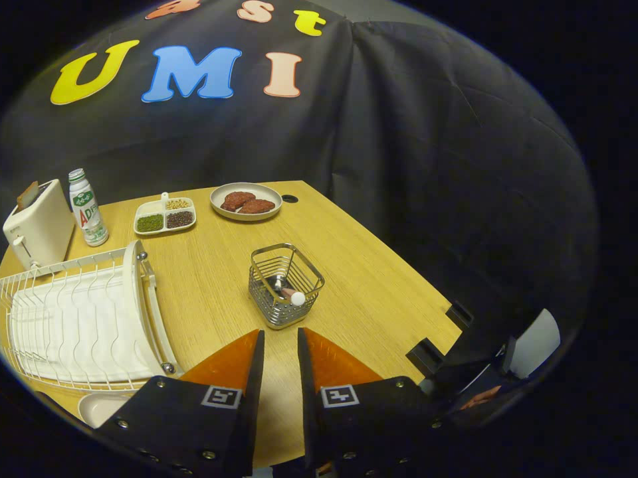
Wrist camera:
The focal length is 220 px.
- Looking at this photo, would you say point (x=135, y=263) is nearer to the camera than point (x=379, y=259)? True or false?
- True.
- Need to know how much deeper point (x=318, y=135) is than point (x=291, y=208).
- 301 millimetres.
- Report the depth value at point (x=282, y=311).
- 261 millimetres.
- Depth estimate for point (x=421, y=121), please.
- 698 millimetres.
